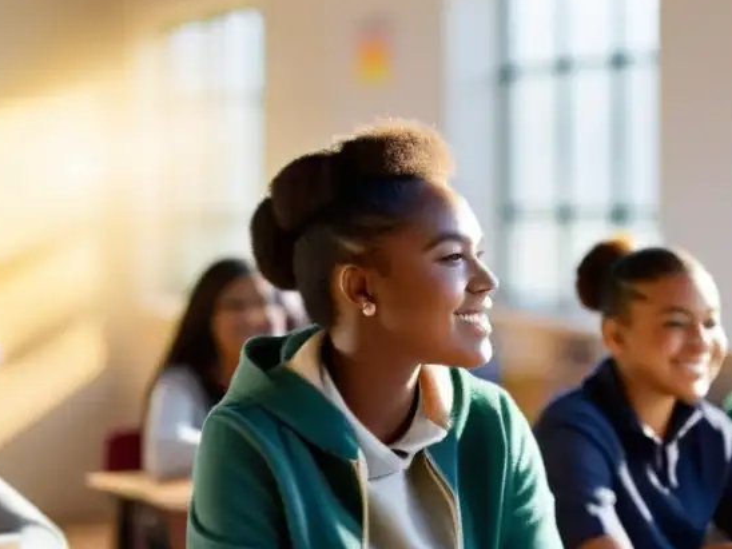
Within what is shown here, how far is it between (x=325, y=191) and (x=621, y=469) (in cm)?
106

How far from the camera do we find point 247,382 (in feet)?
7.44

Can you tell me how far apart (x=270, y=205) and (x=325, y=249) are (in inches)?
4.1

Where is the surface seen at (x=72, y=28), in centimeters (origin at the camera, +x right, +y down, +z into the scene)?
(-136, -114, 900)

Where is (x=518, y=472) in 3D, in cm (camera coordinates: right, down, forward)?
(19, 24, 234)

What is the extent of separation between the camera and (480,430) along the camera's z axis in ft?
7.65

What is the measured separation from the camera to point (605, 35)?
663 cm

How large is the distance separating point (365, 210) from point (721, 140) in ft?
12.3

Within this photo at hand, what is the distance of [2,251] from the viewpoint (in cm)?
877

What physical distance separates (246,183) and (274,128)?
2.01 ft

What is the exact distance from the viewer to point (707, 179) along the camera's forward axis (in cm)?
589

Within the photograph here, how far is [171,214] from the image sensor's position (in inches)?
363

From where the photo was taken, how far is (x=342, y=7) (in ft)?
24.8

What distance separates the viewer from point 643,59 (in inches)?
254

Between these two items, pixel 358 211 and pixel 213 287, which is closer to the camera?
pixel 358 211

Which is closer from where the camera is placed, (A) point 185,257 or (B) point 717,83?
(B) point 717,83

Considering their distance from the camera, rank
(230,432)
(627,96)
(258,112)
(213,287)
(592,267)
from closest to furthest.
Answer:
(230,432)
(592,267)
(213,287)
(627,96)
(258,112)

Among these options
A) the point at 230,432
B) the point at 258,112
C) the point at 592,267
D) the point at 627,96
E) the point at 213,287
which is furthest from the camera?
the point at 258,112

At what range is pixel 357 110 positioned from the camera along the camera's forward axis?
751 cm

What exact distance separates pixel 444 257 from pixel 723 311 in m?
3.72

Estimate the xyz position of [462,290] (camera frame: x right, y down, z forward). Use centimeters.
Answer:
(11, 2, 223)

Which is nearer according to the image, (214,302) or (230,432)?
(230,432)

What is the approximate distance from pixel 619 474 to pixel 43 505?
6064 mm
